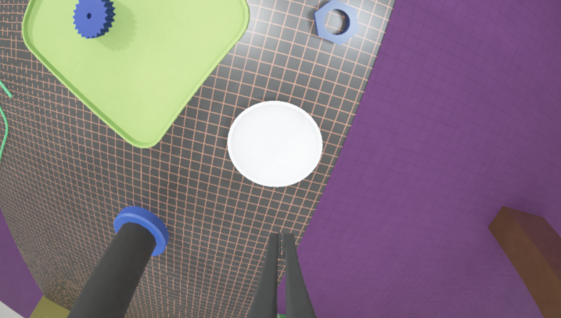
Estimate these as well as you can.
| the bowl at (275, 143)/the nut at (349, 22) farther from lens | The bowl |
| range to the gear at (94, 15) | 224 millimetres |
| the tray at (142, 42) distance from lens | 257 millimetres |
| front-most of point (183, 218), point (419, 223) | Point (183, 218) |
